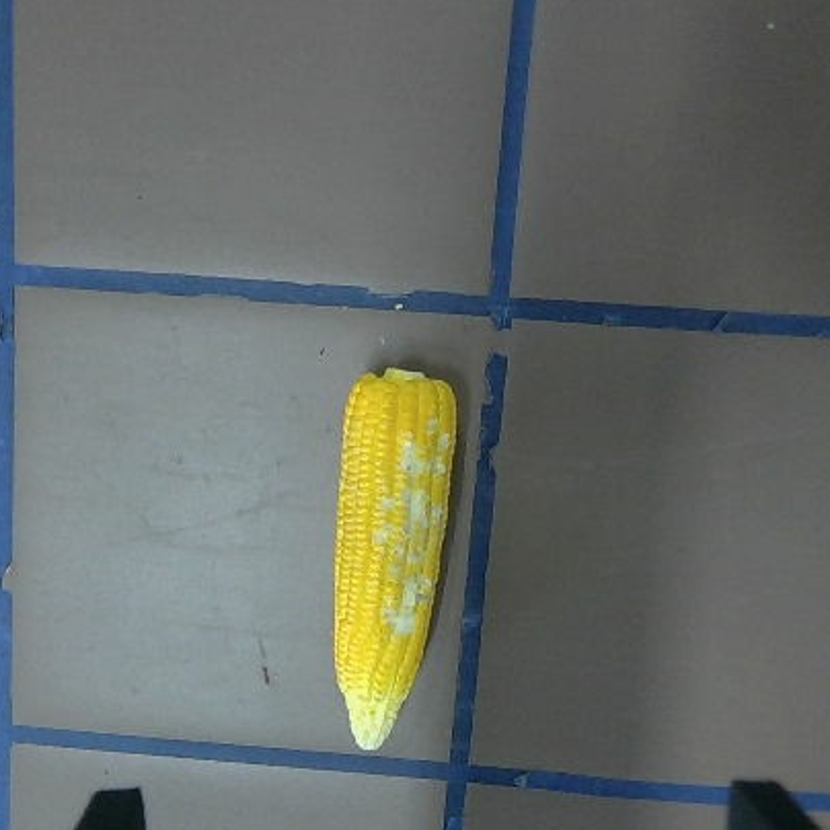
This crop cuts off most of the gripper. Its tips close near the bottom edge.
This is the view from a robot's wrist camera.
[request] What is the Euclidean distance from the gripper fingertips to the corn at x=391, y=586? Give it in cm.
[reply] 27.3cm.
